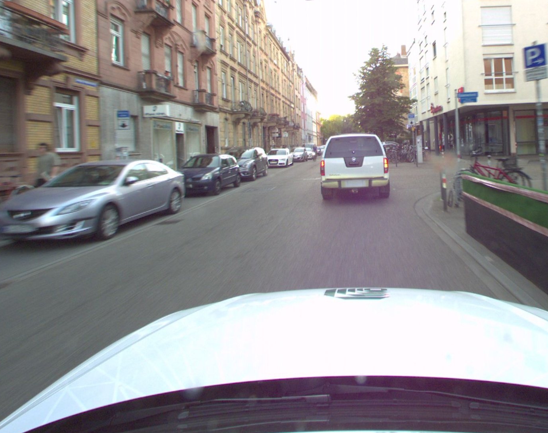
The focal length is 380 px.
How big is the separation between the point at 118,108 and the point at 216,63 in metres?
13.5

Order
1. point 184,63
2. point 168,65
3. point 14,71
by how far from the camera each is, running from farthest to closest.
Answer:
1. point 184,63
2. point 168,65
3. point 14,71

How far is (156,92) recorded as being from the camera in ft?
58.8

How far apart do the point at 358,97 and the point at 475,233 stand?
138 feet

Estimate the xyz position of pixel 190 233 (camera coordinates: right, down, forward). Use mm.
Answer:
(-1463, 249, 7807)

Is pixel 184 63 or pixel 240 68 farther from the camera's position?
pixel 240 68

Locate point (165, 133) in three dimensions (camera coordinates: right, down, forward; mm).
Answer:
(-5527, -4435, 21393)

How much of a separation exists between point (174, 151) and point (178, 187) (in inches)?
435

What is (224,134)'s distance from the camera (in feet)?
96.5

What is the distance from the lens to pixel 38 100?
42.0ft

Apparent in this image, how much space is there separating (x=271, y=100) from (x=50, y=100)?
3610cm

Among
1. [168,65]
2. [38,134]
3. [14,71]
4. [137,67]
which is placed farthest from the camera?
[168,65]

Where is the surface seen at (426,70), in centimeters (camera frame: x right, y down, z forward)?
(1301, -1216, 2973)

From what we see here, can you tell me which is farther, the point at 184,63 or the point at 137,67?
the point at 184,63

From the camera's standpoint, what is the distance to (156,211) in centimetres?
987

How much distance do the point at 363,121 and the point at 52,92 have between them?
3552 cm

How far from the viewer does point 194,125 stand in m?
24.1

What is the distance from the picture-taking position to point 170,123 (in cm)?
2130

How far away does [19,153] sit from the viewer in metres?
12.3

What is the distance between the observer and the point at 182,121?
22.3 meters

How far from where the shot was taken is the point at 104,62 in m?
15.7

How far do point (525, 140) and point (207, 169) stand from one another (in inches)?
797

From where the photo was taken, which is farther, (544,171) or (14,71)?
(544,171)
